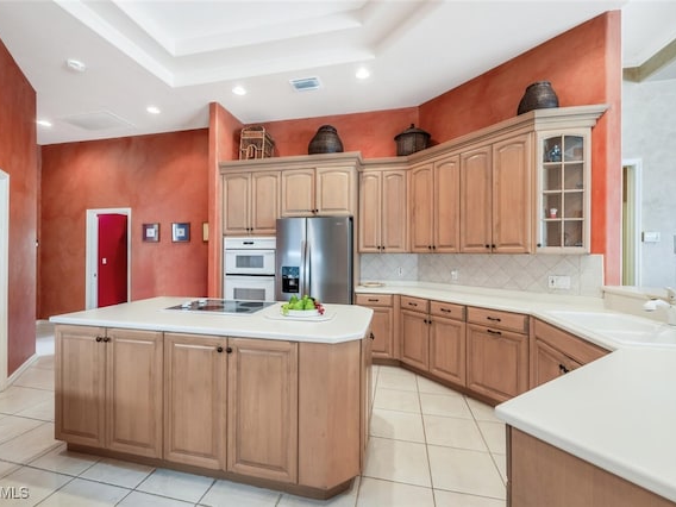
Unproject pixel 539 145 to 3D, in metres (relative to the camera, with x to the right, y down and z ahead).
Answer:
(1.67, -0.90, 2.74)

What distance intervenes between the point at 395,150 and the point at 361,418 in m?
3.38

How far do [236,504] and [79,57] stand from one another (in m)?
3.90

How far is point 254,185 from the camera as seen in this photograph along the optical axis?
3.95 meters

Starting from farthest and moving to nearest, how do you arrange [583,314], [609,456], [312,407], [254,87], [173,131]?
[173,131] > [254,87] > [583,314] > [312,407] > [609,456]

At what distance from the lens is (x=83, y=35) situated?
262 centimetres

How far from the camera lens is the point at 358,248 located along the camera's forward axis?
397cm

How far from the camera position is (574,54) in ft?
9.13

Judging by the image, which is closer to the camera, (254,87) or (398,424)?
(398,424)

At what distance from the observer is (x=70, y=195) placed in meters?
5.25

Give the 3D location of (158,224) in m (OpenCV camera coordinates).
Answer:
(-2.79, -0.45, 4.90)

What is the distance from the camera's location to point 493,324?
9.10 ft

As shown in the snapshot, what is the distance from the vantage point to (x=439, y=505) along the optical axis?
171 centimetres

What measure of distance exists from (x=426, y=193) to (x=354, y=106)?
1521 millimetres

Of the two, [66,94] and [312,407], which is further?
[66,94]

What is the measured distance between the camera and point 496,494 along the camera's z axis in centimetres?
179

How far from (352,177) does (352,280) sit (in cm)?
119

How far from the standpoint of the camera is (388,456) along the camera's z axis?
2106 mm

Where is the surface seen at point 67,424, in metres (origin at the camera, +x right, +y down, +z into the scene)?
(-1.71, 1.08, 1.97)

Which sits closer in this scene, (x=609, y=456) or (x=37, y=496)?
(x=609, y=456)

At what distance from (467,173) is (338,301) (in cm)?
189

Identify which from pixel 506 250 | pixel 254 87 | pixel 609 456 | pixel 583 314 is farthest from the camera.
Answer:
pixel 254 87

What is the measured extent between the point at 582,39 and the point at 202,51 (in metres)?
3.39
